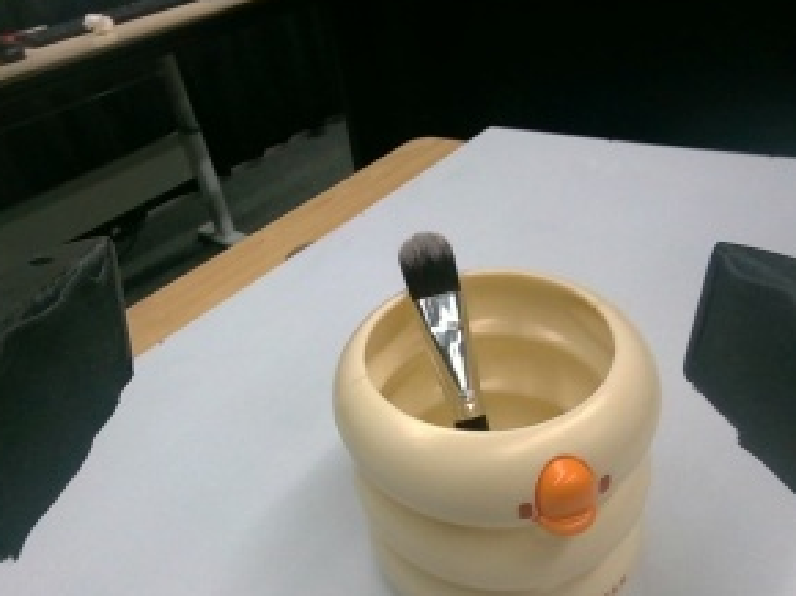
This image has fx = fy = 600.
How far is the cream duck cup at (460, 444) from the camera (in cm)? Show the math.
True span ≈ 8.8 cm
Edges: (344, 444), (649, 444)
Apparent span = 649 - 344 = 305 px
Distance = focal length * true span / apparent span = 600 * 8.8 / 305 = 17.3 cm
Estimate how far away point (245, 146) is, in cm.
245.0
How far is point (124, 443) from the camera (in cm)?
32.6
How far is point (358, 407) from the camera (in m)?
0.181
